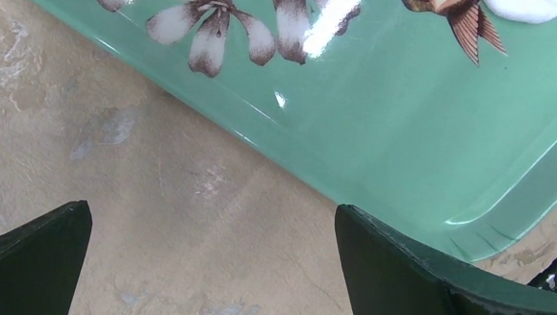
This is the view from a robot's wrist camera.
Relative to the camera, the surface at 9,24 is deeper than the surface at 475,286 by 0.059 m.
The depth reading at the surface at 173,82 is 0.164 m.
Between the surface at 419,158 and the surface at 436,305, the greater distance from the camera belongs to the surface at 419,158.
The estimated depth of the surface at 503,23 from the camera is 0.193 m.
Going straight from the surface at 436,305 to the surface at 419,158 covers 0.140 m.
